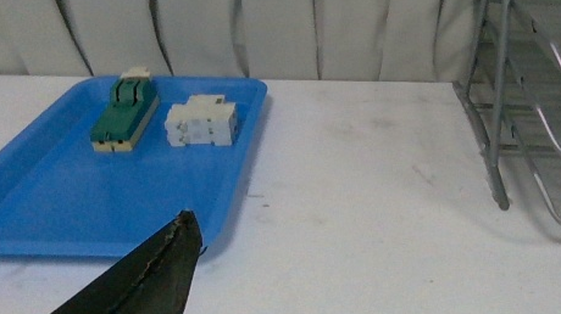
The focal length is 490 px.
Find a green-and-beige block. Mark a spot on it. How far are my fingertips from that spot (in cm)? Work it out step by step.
Where the fingertips would meet: at (386, 220), depth ≈ 10.2 cm
Green-and-beige block: at (125, 115), depth ≈ 58.9 cm
Forward = object depth − fingertip depth = 58.9 − 10.2 = 48.7 cm
Right of the fingertips ≈ -27.4 cm
Down from the fingertips ≈ -2.5 cm
Distance = √(forward² + right² + down²) = √(48.7² + (-27.4)² + (-2.5)²) = 55.9 cm
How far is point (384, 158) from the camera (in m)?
0.575
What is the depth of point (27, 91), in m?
0.710
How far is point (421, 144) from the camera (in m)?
0.606
